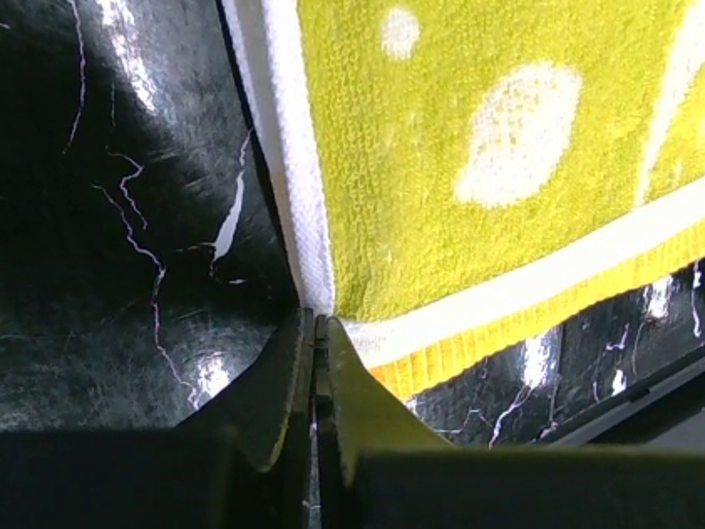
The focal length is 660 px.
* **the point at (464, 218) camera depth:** 0.15 metres
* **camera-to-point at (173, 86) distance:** 0.12 metres
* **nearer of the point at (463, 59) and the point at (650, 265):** The point at (463, 59)
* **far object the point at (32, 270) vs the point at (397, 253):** The point at (397, 253)
